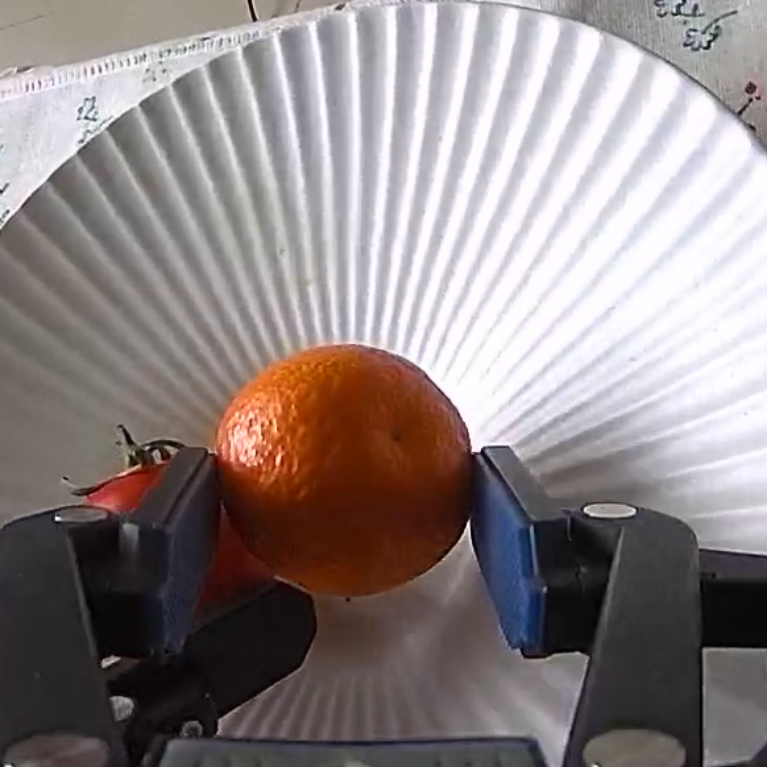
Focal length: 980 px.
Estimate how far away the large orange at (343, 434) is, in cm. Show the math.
True size ≈ 3.6 cm
Endpoints: (343, 345), (343, 595)
Size in the image = 595 - 345 = 250 px
Distance = focal length * true size / size in the image = 980 * 3.6 / 250 = 14.1 cm
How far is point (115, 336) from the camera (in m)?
0.226
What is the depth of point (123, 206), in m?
0.233
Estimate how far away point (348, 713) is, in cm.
16.1
